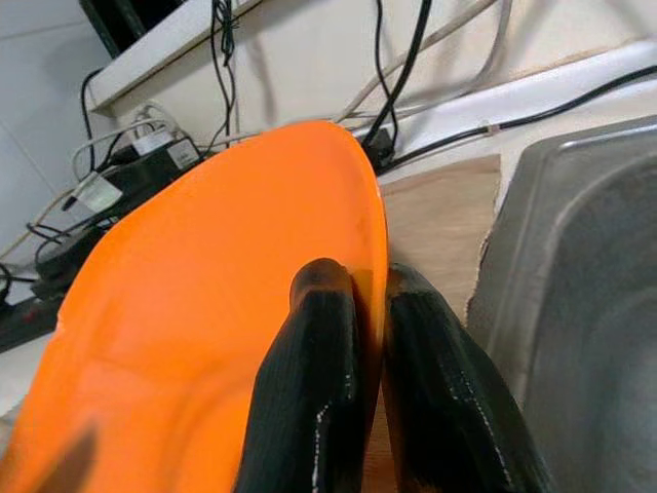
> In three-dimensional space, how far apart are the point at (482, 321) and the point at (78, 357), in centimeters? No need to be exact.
As the crow flies, the point at (482, 321) to the point at (78, 357) is 23 cm.
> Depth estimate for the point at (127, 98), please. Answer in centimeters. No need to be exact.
The point at (127, 98) has a depth from the camera of 66 cm.
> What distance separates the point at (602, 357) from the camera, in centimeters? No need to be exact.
The camera is separated from the point at (602, 357) by 23 cm.
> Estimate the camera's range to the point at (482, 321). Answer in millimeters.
From where the picture was taken, the point at (482, 321) is about 186 mm away.
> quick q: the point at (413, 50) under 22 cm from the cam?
No
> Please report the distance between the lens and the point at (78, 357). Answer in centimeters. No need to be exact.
The point at (78, 357) sits 24 cm from the camera.
